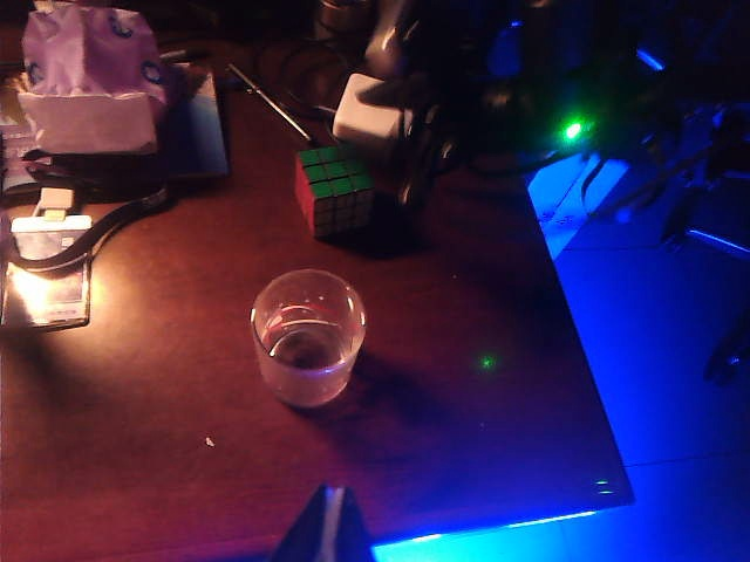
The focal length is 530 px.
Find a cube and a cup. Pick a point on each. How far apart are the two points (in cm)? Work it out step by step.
Cube: at (332, 180), depth ≈ 47.5 cm
Cup: at (308, 313), depth ≈ 43.8 cm
Difference across the image ≈ 11.7 cm
Depth difference = 47.5 − 43.8 = 3.7 cm
Distance = √(difference across the image² + depth difference²) = √(11.7² + 3.7²) = 12.3 cm
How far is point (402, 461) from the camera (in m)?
0.42
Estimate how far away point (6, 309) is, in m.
0.43
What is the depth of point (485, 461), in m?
0.43
